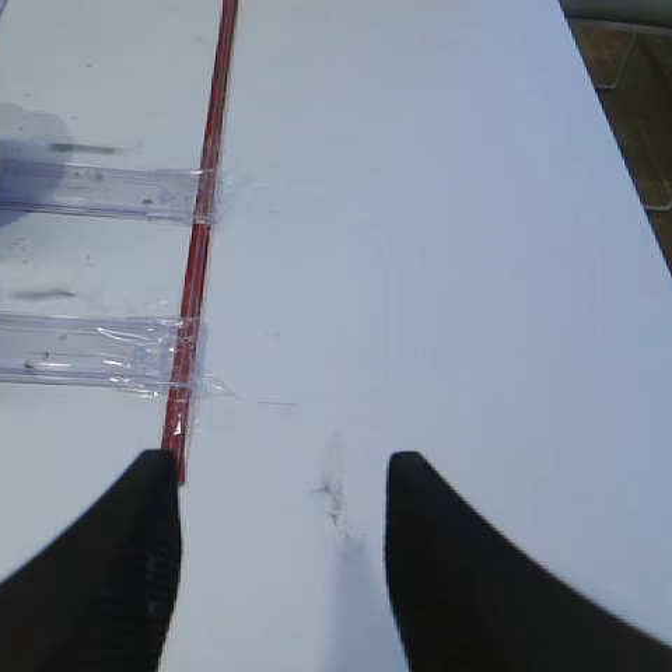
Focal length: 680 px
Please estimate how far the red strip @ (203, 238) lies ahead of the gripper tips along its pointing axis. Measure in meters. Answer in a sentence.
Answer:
Depth-wise, along the approach, the red strip @ (203, 238) lies in front of the fingers by 0.267 m.
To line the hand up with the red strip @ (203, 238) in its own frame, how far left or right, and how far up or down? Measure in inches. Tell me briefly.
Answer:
It's 1.7 in left and 1.0 in down.
